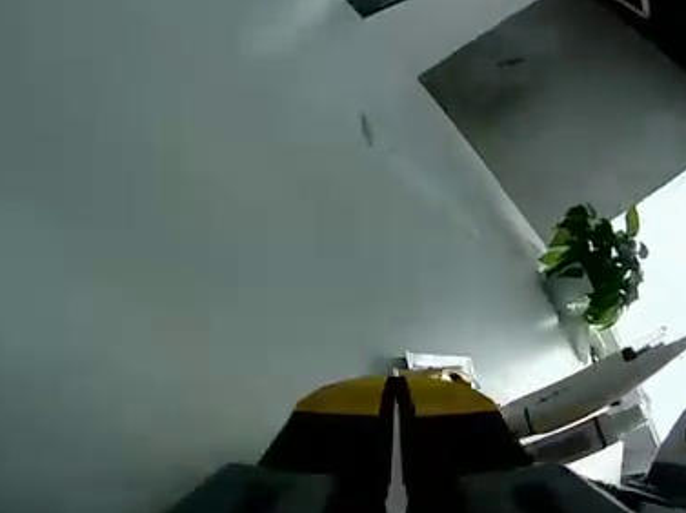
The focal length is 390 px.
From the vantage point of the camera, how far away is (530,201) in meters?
2.57

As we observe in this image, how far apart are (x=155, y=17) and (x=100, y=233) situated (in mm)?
155

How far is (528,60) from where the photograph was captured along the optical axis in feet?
9.29

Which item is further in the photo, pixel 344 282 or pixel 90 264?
pixel 344 282

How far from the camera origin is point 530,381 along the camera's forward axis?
0.42m

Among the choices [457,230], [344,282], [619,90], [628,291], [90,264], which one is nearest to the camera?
[90,264]

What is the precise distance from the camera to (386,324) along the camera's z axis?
23.6 cm

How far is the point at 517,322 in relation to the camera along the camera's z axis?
19.90 inches

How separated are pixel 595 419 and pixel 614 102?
3.11 m

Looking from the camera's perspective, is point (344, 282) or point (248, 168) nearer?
point (248, 168)

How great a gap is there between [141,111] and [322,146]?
160mm

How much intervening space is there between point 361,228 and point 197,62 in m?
0.16

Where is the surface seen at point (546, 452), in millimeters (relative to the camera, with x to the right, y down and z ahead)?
(147, 156, 236)

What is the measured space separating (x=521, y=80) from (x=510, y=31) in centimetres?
67.9

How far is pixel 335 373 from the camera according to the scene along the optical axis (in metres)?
0.18

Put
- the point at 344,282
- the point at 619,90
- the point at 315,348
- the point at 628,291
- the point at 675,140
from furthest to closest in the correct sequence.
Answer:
1. the point at 619,90
2. the point at 675,140
3. the point at 628,291
4. the point at 344,282
5. the point at 315,348

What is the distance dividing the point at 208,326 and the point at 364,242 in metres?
0.15

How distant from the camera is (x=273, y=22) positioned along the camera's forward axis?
333mm

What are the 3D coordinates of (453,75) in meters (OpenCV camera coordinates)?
(1.047, -1.729, 3.285)

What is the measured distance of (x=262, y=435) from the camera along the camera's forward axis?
131 mm

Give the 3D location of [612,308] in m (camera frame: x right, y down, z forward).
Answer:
(0.748, 0.176, 0.889)

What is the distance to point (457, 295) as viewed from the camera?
1.194 feet

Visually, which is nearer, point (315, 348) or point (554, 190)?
point (315, 348)
